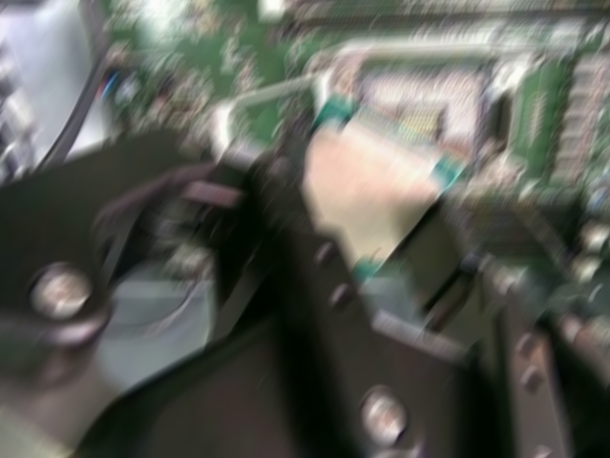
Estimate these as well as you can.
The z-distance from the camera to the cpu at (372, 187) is 6 in.
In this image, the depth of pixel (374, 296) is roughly 10 in.
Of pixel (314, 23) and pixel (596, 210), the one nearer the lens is pixel (314, 23).
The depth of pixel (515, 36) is 8 in.
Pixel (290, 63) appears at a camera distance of 8 in.
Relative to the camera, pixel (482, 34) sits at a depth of 8 in.
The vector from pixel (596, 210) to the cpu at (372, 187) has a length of 6 in.
